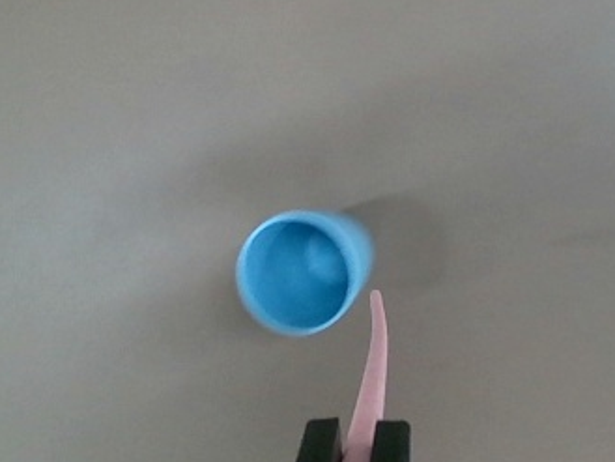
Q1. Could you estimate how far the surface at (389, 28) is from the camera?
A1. 522 mm or so.

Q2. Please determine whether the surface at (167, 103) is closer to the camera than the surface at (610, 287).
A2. no

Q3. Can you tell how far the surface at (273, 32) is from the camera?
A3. Estimated at 550 mm.

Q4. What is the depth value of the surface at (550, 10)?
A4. It's roughly 485 mm from the lens.

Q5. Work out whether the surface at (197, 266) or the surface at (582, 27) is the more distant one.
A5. The surface at (197, 266) is the more distant one.

